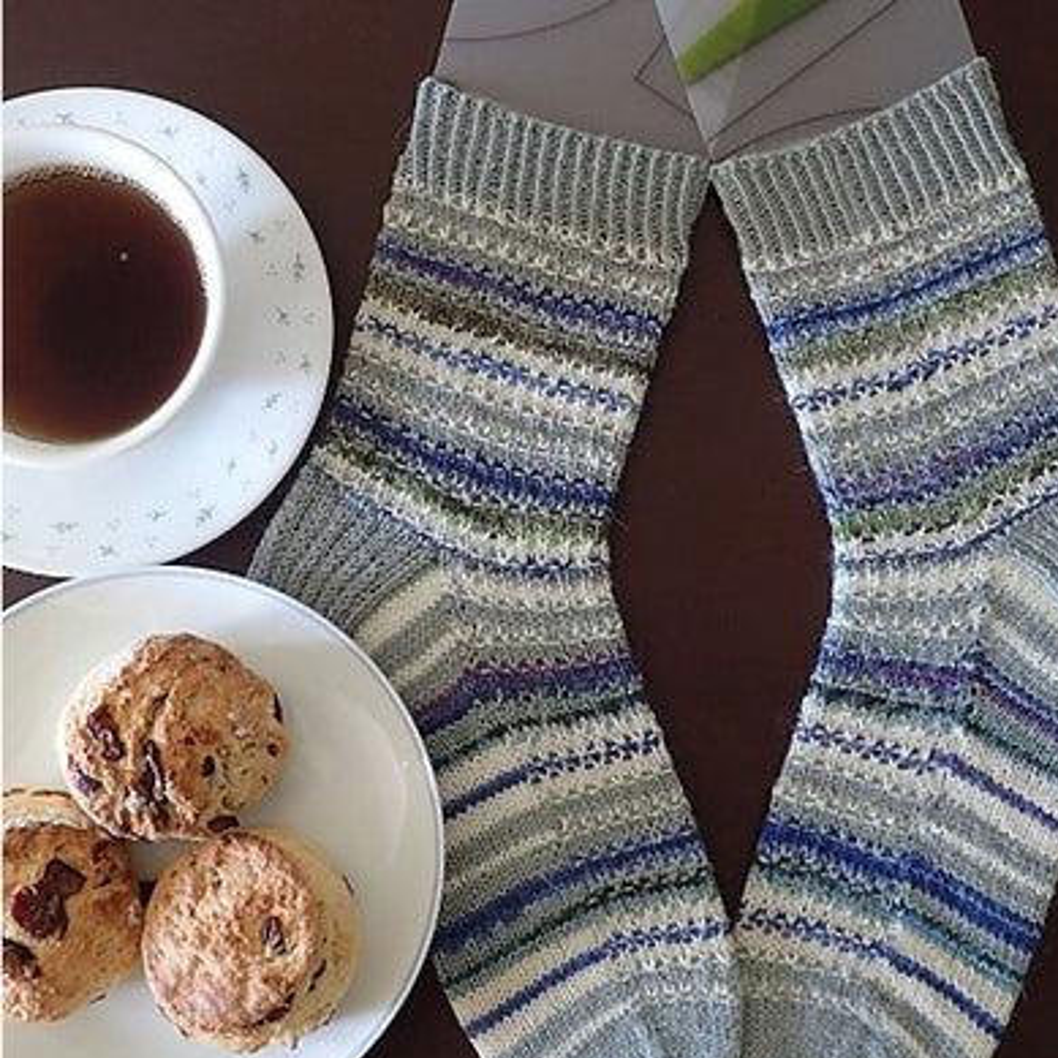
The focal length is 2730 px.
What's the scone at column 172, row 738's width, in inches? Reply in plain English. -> The real width of the scone at column 172, row 738 is roughly 2.5 inches.
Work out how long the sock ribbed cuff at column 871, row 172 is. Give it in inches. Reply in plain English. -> The longest side of the sock ribbed cuff at column 871, row 172 is approximately 3.5 inches.
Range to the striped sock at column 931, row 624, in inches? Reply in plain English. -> Along the camera's viewing axis, the striped sock at column 931, row 624 is 33.7 inches out.
